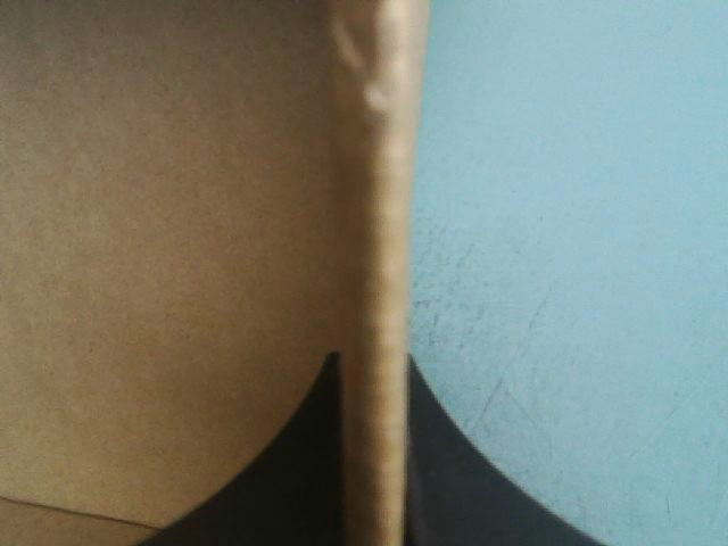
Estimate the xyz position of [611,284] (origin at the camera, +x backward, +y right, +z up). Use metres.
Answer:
(-0.294, 0.129, -0.020)

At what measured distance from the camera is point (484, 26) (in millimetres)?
322

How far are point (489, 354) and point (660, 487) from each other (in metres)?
0.101

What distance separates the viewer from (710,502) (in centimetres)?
27.3

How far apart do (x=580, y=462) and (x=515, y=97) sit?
0.193m

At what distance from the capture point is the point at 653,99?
313 millimetres

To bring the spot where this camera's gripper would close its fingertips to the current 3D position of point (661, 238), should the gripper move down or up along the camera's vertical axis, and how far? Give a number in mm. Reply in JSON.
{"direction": "up", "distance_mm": 36}

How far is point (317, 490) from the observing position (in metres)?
0.072

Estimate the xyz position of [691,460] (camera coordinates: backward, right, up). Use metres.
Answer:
(-0.277, 0.160, -0.104)

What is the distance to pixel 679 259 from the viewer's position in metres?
0.296

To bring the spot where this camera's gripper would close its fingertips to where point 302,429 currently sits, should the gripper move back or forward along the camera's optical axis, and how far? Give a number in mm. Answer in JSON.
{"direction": "back", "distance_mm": 34}

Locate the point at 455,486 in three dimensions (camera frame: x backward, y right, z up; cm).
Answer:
(-7.3, 1.2, -3.1)

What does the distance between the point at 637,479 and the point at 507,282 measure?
11.2 centimetres

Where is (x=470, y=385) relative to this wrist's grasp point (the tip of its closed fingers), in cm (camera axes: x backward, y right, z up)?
(-16.2, 5.3, -3.8)

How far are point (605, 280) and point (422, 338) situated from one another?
0.329 feet

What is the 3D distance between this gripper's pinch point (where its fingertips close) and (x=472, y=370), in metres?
0.175

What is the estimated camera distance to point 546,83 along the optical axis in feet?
1.032

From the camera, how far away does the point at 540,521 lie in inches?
2.56

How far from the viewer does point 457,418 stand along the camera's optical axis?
0.282 metres

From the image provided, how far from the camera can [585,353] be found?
0.287 m

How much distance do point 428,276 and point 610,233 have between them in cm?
9.9
